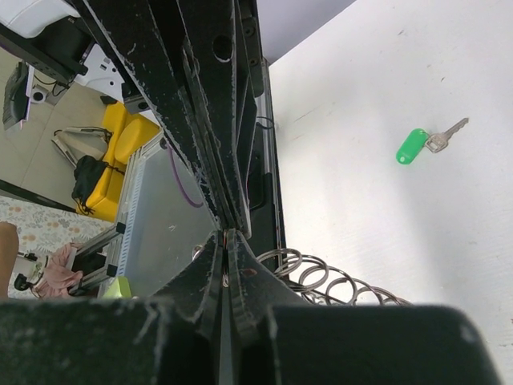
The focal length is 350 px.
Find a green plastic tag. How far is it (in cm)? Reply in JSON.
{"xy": [412, 146], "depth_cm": 43.1}
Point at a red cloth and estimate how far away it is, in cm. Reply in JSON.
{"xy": [60, 278], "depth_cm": 101.9}
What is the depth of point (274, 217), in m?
0.57
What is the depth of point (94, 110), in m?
3.10
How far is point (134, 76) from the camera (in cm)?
13.1
